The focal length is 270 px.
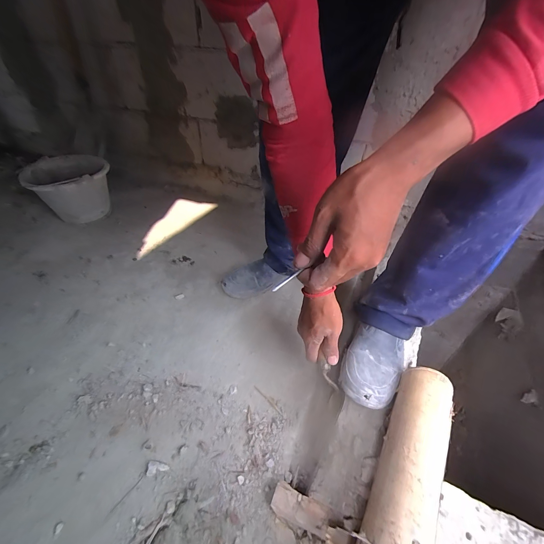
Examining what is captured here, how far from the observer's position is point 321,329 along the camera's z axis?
446 mm

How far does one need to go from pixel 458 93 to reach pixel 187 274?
67.0 centimetres

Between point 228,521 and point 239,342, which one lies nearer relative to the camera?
point 228,521

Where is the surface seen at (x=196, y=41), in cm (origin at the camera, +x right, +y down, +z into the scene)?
(-22.4, -68.7, 81.7)

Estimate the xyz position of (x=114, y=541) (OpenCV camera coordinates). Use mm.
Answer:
(-207, 352, 359)

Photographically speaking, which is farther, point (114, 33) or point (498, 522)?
point (114, 33)

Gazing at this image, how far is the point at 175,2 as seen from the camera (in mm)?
786

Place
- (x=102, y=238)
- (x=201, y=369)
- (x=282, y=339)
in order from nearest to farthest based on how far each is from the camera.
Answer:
(x=201, y=369)
(x=282, y=339)
(x=102, y=238)

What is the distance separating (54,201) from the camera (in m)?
0.823

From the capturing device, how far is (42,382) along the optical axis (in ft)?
1.658

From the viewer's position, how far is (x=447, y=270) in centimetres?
39.6

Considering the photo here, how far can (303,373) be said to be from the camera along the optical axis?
55.2 centimetres

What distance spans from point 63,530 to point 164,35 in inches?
45.98

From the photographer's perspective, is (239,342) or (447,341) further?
(447,341)

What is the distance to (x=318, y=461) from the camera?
1.428 ft

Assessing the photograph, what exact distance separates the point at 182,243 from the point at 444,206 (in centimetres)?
71.2

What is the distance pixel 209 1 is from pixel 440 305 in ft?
1.609

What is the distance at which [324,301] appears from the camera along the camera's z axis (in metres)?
0.448

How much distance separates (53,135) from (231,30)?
45.84 inches

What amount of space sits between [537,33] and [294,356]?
0.537 m

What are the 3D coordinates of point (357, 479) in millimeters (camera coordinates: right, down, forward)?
(121, 296, 390)

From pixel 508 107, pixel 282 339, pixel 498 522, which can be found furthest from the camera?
pixel 282 339

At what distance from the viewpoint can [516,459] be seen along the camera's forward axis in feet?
1.997
